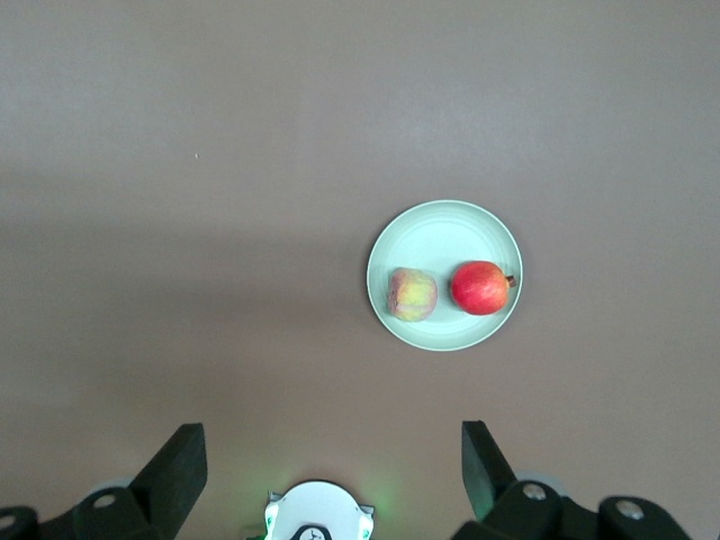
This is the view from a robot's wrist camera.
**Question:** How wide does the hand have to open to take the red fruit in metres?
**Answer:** 0.077 m

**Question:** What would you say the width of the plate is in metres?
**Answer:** 0.224 m

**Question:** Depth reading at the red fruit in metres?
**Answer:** 0.573 m

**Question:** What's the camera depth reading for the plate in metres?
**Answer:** 0.635 m

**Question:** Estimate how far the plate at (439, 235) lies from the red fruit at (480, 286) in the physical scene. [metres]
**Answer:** 0.105 m

